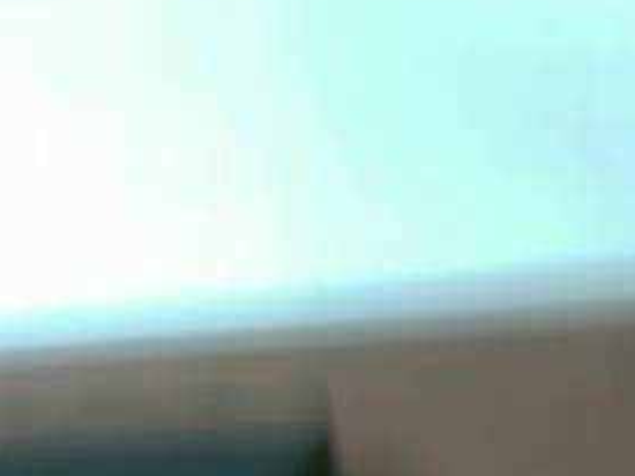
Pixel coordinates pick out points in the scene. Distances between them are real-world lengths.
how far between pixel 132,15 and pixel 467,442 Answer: They're about 45 centimeters apart.
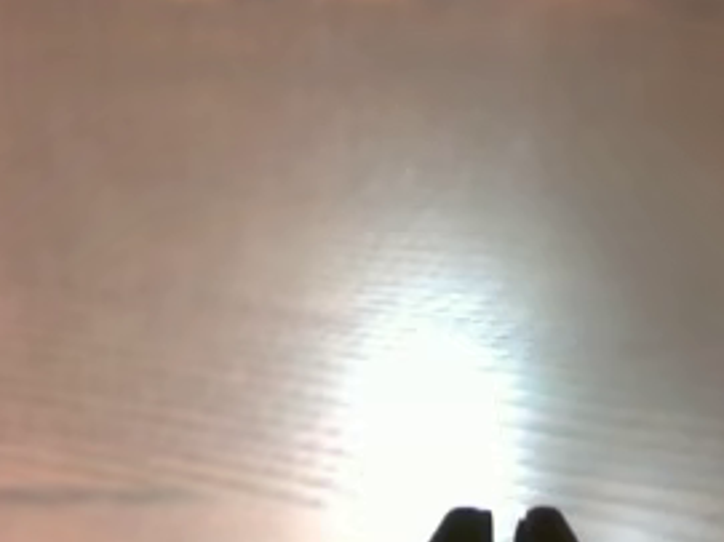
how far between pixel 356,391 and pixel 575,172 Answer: They're about 11 centimeters apart.
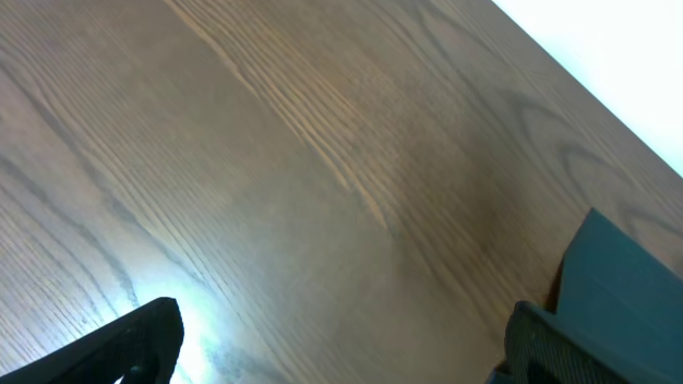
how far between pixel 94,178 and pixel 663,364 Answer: They're about 68 centimeters apart.
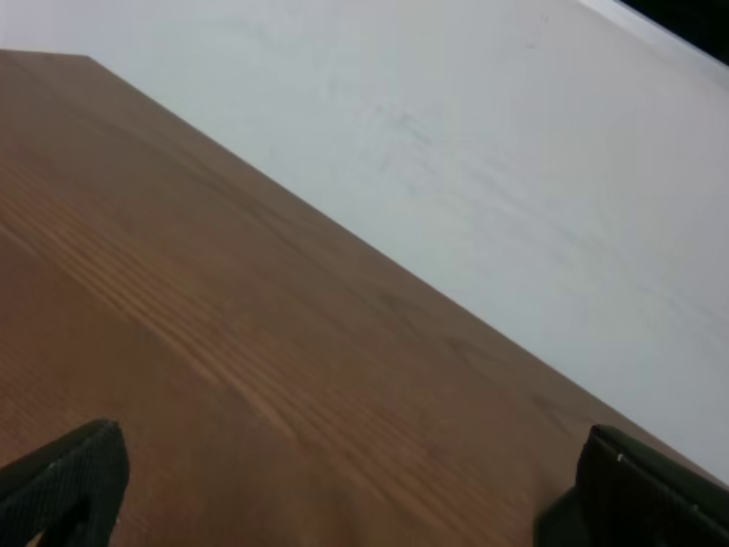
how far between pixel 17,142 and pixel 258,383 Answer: They're about 31 centimeters apart.
